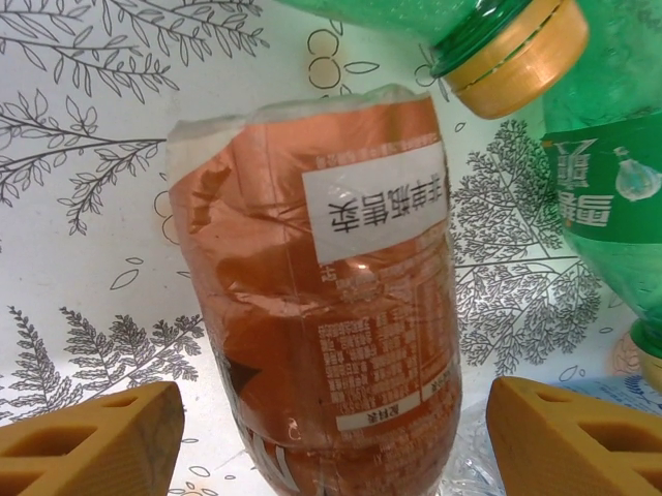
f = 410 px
(1) If this image loads line by line from the top down, which of the brown bottle seen at (x=331, y=310) or the yellow cap seen at (x=517, y=52) appears on screen first?
Solution: The yellow cap.
(2) A tray lid slides in from the camera's right side. Which is hidden last: the yellow cap seen at (x=517, y=52) or the brown bottle seen at (x=331, y=310)?
Solution: The brown bottle.
(3) Nudge the yellow cap seen at (x=517, y=52) a little leftward in the picture: are the brown bottle seen at (x=331, y=310) and the yellow cap seen at (x=517, y=52) then closer together or further apart?
Solution: Closer together.
(4) With scissors working down from the picture's top, which of the yellow cap seen at (x=517, y=52) or the brown bottle seen at (x=331, y=310) do they reach first?
Solution: The yellow cap.
